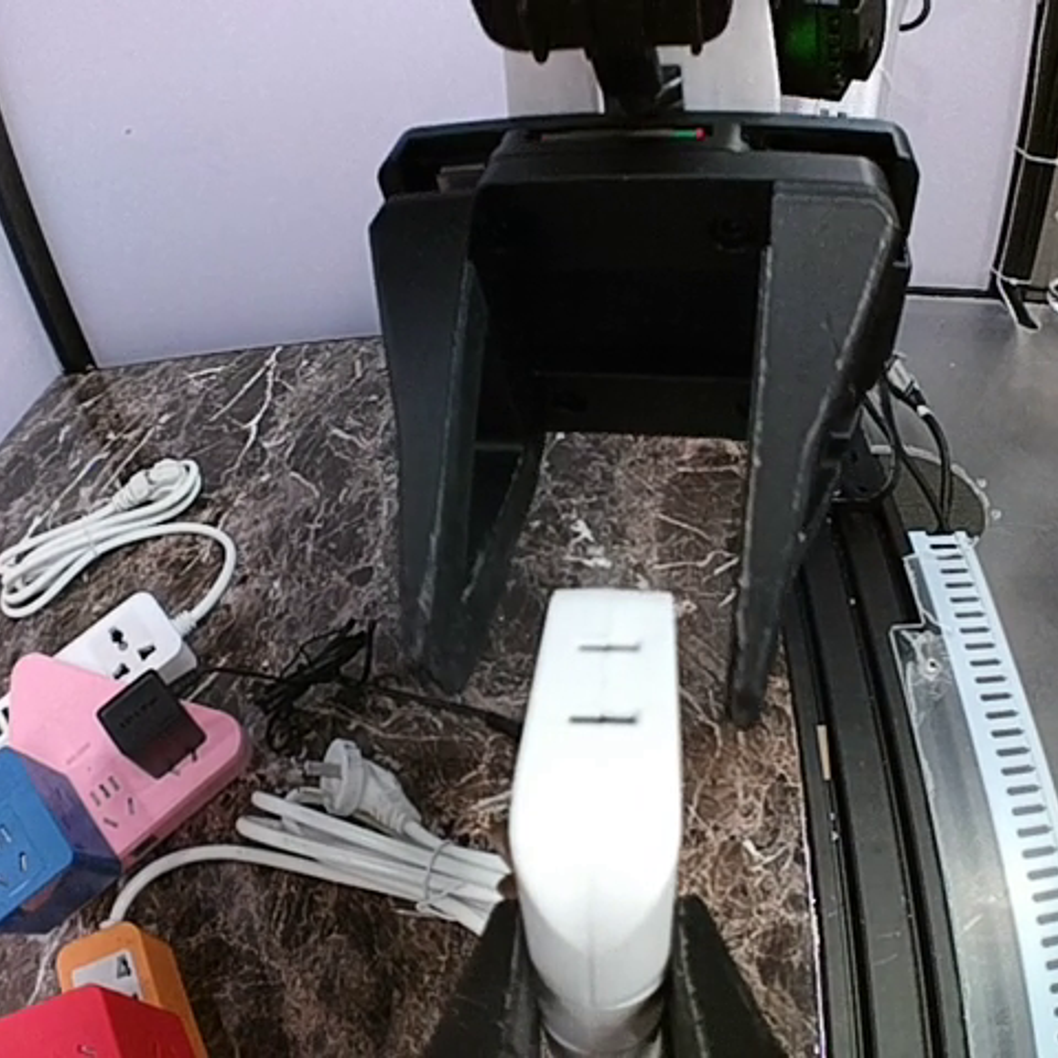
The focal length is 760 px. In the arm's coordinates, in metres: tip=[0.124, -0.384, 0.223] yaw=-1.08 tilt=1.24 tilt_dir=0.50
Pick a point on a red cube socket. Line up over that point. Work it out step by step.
Red cube socket: pixel (95, 1023)
Where the gripper would land: (607, 932)
Offset right in the image: about -0.172 m
Offset up in the image: about -0.012 m
Image right, in the arm's axes = (cos(yaw), sin(yaw)) = (cos(-1.08), sin(-1.08)) = (0.471, -0.882)
Image up, in the arm's axes = (-sin(yaw), cos(yaw)) = (0.882, 0.471)
Move = offset right * image right + offset up * image up = -0.172 * (0.471, -0.882) + (-0.012) * (0.882, 0.471) = (-0.092, 0.146) m
Target = tip + move = (0.124, -0.384) + (-0.092, 0.146) = (0.032, -0.238) m
Distance to move = sqrt((-0.092)^2 + 0.146^2) = 0.173 m
Lined up to begin with (within 0.02 m)? 0.173 >= 0.02, so no
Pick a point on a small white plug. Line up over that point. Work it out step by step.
Small white plug: pixel (355, 787)
Where the gripper would land: (607, 932)
Offset right in the image: about -0.116 m
Offset up in the image: about 0.116 m
Image right, in the arm's axes = (cos(yaw), sin(yaw)) = (cos(-1.08), sin(-1.08)) = (0.471, -0.882)
Image up, in the arm's axes = (-sin(yaw), cos(yaw)) = (0.882, 0.471)
Move = offset right * image right + offset up * image up = -0.116 * (0.471, -0.882) + 0.116 * (0.882, 0.471) = (0.048, 0.157) m
Target = tip + move = (0.124, -0.384) + (0.048, 0.157) = (0.172, -0.227) m
Distance to move = sqrt(0.048^2 + 0.157^2) = 0.164 m
Lined up to begin with (within 0.02 m)? 0.164 >= 0.02, so no
